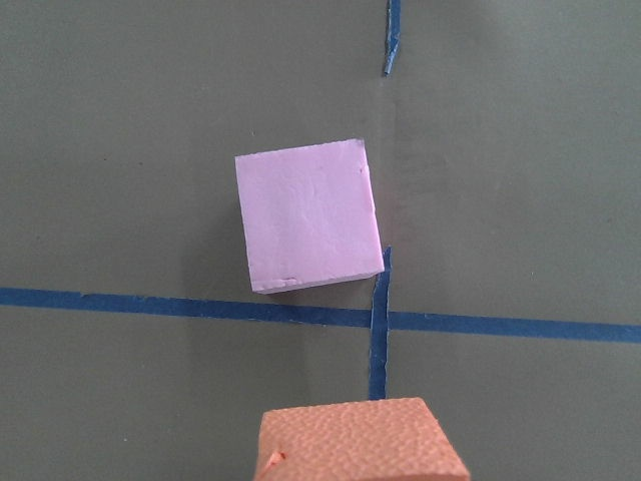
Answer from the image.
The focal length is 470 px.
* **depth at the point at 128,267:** 26cm
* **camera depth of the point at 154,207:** 27cm
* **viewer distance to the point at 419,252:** 27cm
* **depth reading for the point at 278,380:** 26cm
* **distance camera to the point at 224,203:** 27cm
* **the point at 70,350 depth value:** 26cm
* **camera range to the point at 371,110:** 28cm
